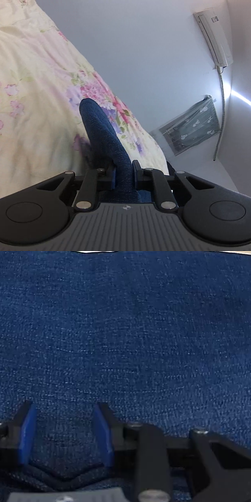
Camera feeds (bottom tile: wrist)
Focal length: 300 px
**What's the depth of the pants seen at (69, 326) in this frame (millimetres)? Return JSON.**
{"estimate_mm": 169}

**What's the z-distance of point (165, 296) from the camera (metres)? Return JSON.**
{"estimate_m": 0.211}

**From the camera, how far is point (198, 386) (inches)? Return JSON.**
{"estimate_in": 6.4}

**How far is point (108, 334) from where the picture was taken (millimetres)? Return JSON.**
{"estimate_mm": 183}

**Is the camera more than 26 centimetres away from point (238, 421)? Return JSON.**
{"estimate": false}

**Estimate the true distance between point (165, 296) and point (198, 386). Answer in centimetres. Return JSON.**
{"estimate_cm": 7.9}

